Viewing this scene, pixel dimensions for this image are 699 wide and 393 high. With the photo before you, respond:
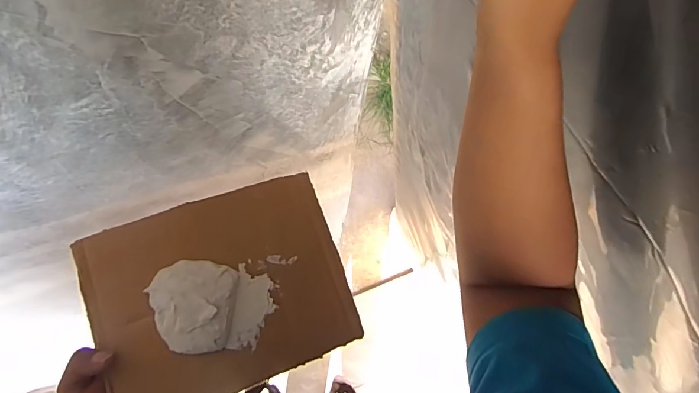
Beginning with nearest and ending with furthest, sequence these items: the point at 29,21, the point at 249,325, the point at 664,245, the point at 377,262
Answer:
the point at 29,21 < the point at 664,245 < the point at 249,325 < the point at 377,262

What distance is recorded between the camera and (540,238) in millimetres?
311

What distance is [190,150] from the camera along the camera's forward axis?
1.334 feet

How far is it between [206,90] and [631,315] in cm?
41.6

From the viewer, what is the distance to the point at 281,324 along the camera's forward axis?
0.410 metres

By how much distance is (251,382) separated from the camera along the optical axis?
1.270 feet

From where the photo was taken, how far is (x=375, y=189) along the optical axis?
72.44 inches

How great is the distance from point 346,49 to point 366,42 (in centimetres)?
1.9

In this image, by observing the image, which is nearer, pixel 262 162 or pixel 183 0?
pixel 183 0

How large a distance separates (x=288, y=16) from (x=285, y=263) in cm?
23.8

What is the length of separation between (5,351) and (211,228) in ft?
3.611

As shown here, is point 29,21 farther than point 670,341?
No

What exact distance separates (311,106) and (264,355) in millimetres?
250

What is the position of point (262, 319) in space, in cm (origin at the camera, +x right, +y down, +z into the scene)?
(-8.6, 12.2, 40.5)

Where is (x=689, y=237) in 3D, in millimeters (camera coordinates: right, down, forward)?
(216, 26, 259)

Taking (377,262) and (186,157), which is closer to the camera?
(186,157)

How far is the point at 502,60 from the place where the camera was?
0.234 meters

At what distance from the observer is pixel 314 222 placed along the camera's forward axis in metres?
0.441

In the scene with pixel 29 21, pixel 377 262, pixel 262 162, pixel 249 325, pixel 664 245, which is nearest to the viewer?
pixel 29 21

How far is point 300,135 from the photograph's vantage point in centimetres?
45.3

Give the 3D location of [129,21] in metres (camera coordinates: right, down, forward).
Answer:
(-0.143, -0.114, 0.265)

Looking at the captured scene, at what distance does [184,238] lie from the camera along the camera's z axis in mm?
415

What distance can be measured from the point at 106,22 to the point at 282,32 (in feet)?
0.392
